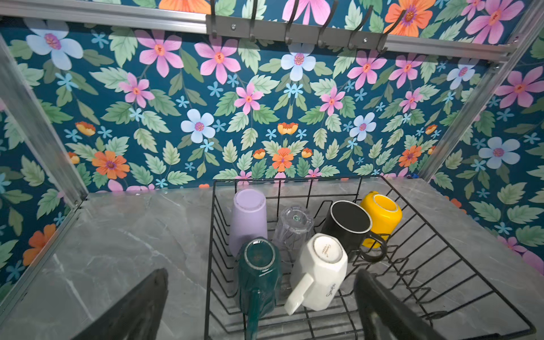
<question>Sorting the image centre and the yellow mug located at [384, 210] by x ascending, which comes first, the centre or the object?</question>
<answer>the centre</answer>
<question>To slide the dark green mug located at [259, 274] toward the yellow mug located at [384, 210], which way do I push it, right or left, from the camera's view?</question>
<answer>right</answer>
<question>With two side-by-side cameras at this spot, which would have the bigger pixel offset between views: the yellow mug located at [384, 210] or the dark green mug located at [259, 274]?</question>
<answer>the dark green mug</answer>
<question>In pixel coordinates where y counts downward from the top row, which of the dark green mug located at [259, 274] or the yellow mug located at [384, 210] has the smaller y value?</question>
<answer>the yellow mug</answer>
